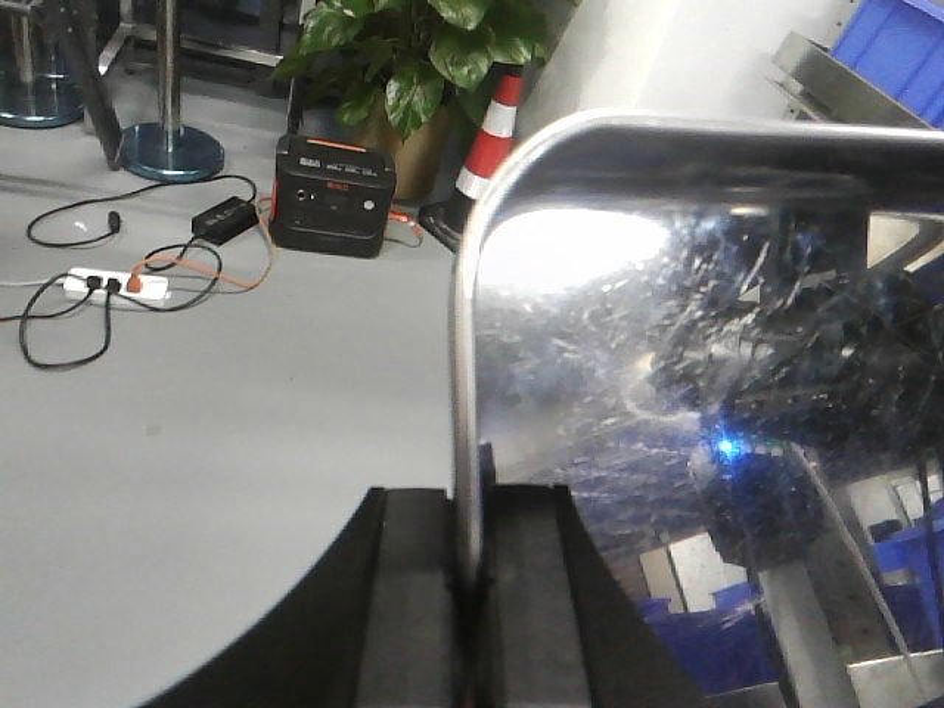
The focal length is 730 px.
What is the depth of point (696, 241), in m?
0.189
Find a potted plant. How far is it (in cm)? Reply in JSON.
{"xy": [415, 44], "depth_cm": 187.4}
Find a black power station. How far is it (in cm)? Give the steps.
Pixel: (332, 196)
Opposite edges: (275, 184), (389, 207)
Size in pixels = √((389 - 275)² + (207 - 184)²) = 116 px
Physical size ≈ 28.5 cm
Distance = focal length × physical size / size in pixels = 730 × 28.5 / 116 = 179.4 cm
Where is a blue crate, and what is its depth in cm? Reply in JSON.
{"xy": [900, 44], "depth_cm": 118.1}
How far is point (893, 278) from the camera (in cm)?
20.9
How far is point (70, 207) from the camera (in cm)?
180.9
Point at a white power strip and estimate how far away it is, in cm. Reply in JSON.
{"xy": [120, 285], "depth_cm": 162.0}
